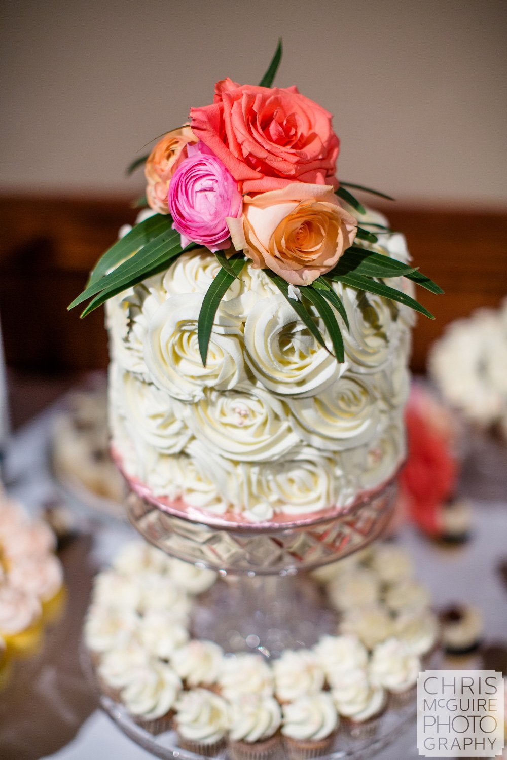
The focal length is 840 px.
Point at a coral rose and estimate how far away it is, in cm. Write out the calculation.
Position in the image: (267, 137)
Opposite edges: (191, 109), (334, 159)
Size in pixels = √((334 - 191)² + (159 - 109)²) = 151 px
Physical size ≈ 7.4 cm
Distance from the camera = focal length · physical size / size in pixels = 840 · 7.4 / 151 = 41.2 cm
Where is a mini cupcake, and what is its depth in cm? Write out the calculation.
Position in the image: (152, 695)
Opposite edges: (152, 732), (153, 659)
Size in pixels = √((153 - 152)² + (732 - 659)²) = 73 px
Physical size ≈ 4.6 cm
Distance from the camera = focal length · physical size / size in pixels = 840 · 4.6 / 73 = 52.9 cm
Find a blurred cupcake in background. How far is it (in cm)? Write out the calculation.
Position in the image: (202, 721)
Opposite edges: (198, 688), (206, 755)
Size in pixels = √((206 - 198)² + (755 - 688)²) = 67 px
Physical size ≈ 4.1 cm
Distance from the camera = focal length · physical size / size in pixels = 840 · 4.1 / 67 = 51.4 cm
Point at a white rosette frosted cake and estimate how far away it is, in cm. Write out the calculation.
Position in the image: (255, 319)
Opposite edges: (263, 524), (278, 53)
Size in pixels = √((278 - 263)² + (524 - 53)²) = 471 px
Physical size ≈ 24.0 cm
Distance from the camera = focal length · physical size / size in pixels = 840 · 24.0 / 471 = 42.8 cm
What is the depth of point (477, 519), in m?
0.726
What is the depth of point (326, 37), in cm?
58.3
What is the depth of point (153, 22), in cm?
55.1
